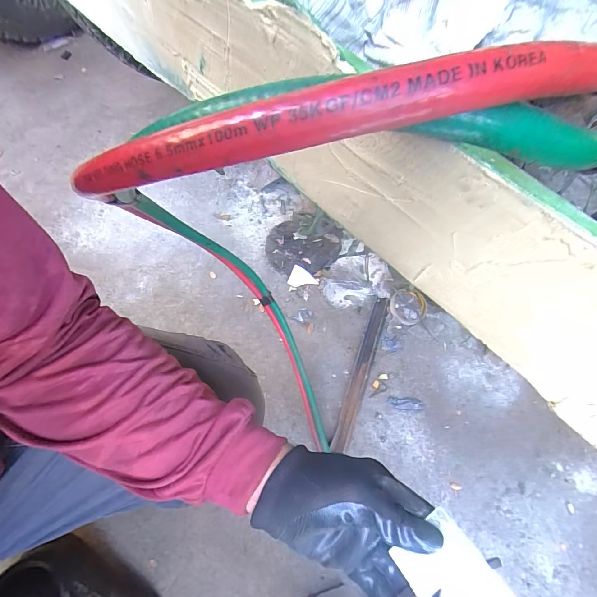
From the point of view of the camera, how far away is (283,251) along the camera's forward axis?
0.823 meters

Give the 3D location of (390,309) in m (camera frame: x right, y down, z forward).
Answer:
(0.214, 0.027, 0.776)

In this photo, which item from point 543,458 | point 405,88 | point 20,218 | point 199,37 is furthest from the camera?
point 543,458

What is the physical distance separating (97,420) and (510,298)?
29.9 centimetres

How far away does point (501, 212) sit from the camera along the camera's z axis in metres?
0.101

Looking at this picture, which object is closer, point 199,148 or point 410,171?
point 199,148

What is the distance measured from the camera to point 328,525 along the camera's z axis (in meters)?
0.248

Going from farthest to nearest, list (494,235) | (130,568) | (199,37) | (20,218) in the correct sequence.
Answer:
(130,568) → (20,218) → (199,37) → (494,235)

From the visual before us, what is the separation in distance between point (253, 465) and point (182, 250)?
0.651 meters

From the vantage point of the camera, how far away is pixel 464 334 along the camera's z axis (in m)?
0.770

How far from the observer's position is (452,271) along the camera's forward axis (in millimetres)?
131

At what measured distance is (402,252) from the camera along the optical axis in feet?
0.470

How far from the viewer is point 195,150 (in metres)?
0.083

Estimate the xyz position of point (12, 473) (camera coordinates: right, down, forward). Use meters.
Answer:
(-0.255, 0.156, 0.299)

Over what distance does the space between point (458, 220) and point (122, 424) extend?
28.1 cm

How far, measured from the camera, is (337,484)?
0.833 ft

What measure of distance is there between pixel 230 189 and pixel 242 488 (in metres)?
0.787

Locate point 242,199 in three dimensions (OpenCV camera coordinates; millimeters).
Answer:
(-149, -266, 895)

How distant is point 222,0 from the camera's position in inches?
4.86

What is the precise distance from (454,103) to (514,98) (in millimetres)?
18

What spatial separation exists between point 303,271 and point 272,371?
0.245m

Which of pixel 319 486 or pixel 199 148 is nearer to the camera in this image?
pixel 199 148

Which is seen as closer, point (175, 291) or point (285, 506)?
point (285, 506)
